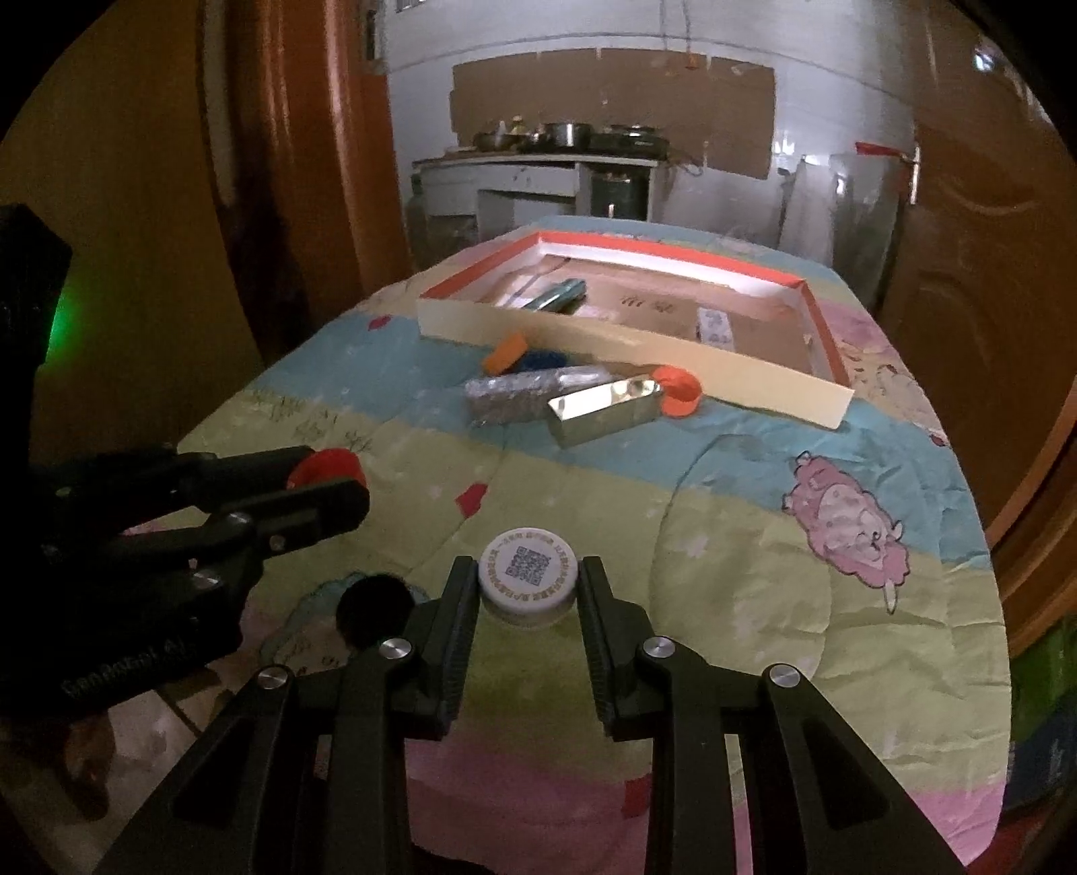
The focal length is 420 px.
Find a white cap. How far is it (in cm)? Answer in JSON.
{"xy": [529, 566], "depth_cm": 11.6}
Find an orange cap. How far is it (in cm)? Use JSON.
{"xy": [682, 393], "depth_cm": 21.4}
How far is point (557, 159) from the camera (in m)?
1.402
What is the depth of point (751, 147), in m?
1.374
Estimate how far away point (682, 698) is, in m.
0.062
